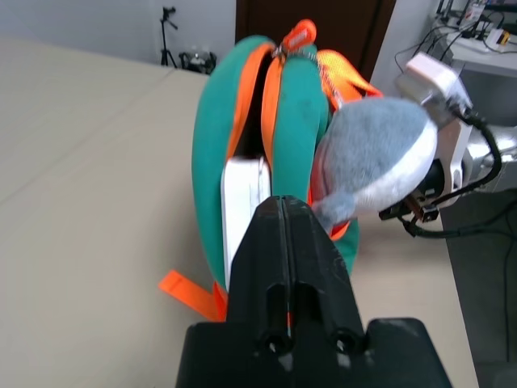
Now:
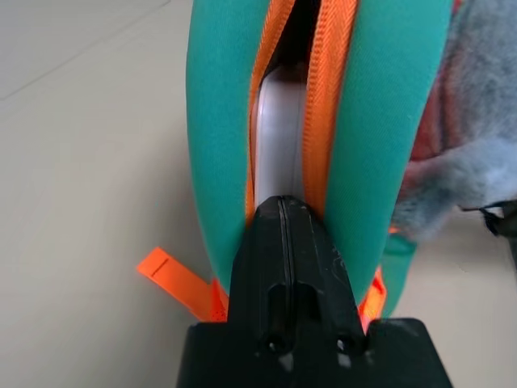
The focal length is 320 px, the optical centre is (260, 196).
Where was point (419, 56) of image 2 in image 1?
[292, 148]
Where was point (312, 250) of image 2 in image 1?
on the gripper
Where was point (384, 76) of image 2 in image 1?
[278, 158]
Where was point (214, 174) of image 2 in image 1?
[206, 208]
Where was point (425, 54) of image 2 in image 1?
[295, 147]
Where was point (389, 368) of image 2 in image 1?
on the gripper
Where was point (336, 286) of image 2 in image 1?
on the gripper
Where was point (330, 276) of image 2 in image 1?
on the gripper
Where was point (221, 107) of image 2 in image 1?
[208, 176]
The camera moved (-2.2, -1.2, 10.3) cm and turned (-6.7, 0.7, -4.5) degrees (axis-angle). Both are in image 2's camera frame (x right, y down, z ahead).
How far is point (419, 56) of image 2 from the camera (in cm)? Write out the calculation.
Same point in image 1: (292, 148)
Lens distortion: small
Without the rotation = (292, 148) rotated by (6.7, -0.7, 4.5) degrees = (294, 112)
Disparity in x = 294 - 419 = -125 px
Pixels from centre = 294 - 260 = 34 px
Depth = (focal length × move right - pixels from centre × move ahead) / disparity = (320 × (-2.2) - 34 × 10.3) / (-125) = (-704 - 350.2) / (-125) = -1054.2 / (-125) = 8.4 cm
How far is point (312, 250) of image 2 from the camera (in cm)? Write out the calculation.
Same point in image 1: it moves with the camera, so can't triangulate
Estimated depth ≈ 8.9 cm
